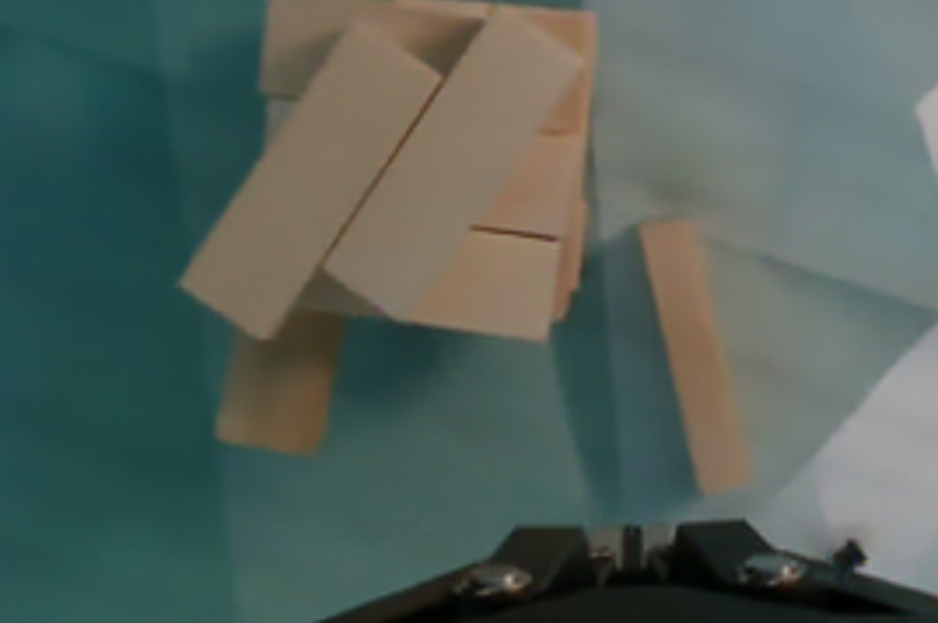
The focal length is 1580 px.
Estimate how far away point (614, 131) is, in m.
0.456
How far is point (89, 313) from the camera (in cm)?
45.9
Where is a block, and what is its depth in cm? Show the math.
Position in the image: (285, 218)
Edge pixels: (223, 313), (398, 51)
Apparent size = √((398 − 223)² + (313 − 51)²) = 315 px
True size ≈ 7.4 cm
Distance = focal length × true size ÷ apparent size = 1580 × 7.4 ÷ 315 = 37.1 cm
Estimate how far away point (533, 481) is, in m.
0.463
